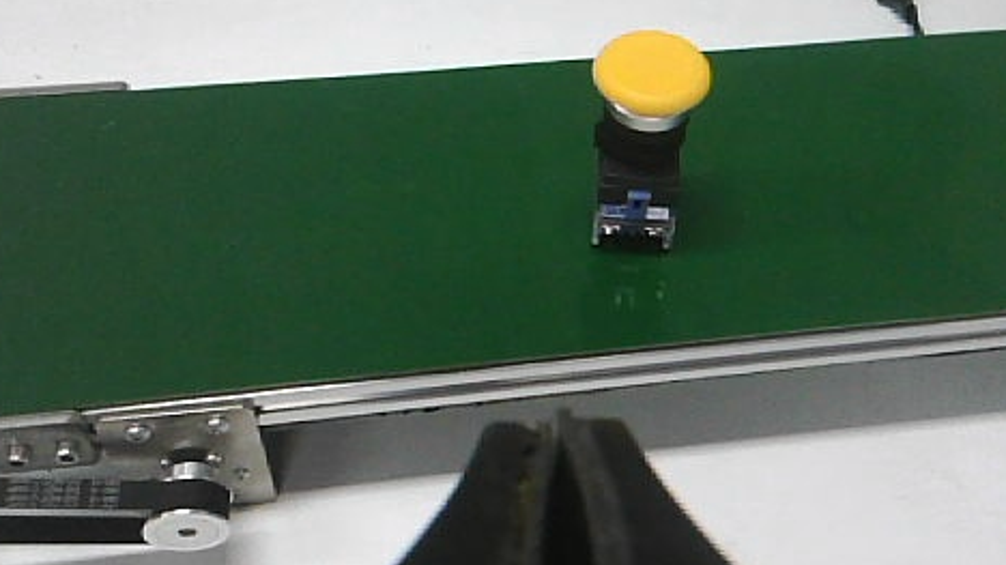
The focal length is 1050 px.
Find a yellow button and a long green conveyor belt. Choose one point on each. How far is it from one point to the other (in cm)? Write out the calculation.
Yellow button: at (650, 71), depth ≈ 33.1 cm
Long green conveyor belt: at (102, 248), depth ≈ 37.5 cm
Gap across the image ≈ 19.8 cm
Depth gap = 37.5 − 33.1 = 4.4 cm
Distance = √(gap across the image² + depth gap²) = √(19.8² + 4.4²) = 20.3 cm
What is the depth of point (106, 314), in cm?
35.7
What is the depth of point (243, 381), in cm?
34.3
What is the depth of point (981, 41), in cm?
46.3
